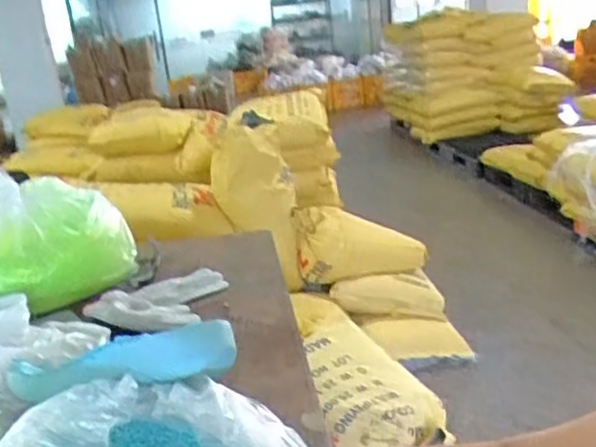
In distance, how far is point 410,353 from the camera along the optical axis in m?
2.39

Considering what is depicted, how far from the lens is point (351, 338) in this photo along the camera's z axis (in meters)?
1.71

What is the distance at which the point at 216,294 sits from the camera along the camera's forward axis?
109.3 cm

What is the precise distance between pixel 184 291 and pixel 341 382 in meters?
0.61

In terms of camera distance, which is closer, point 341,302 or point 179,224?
point 341,302

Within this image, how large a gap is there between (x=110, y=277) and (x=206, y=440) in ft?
1.98

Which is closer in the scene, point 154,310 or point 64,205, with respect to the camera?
point 154,310

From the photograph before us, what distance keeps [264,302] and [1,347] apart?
0.37 metres

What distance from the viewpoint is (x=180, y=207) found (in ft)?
8.98

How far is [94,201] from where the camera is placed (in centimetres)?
118.3

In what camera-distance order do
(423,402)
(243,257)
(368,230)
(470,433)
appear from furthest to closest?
1. (368,230)
2. (470,433)
3. (423,402)
4. (243,257)

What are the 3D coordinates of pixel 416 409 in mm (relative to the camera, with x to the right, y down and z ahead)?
(267, 421, 1493)

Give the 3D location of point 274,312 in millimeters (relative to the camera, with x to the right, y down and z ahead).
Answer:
(-35, 131, 962)

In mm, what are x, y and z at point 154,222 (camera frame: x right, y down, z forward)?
(-621, -6, 2813)

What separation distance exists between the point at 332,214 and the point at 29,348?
2.00 m

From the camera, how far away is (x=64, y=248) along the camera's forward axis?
1.07m

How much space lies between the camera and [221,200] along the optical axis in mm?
2770

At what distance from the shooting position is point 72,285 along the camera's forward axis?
108.3 cm

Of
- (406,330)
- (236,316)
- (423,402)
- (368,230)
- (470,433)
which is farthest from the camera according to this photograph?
(368,230)

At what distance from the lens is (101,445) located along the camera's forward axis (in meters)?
0.56

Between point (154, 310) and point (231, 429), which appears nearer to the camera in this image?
point (231, 429)

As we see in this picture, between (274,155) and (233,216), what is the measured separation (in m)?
0.34

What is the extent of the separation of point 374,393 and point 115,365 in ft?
3.09
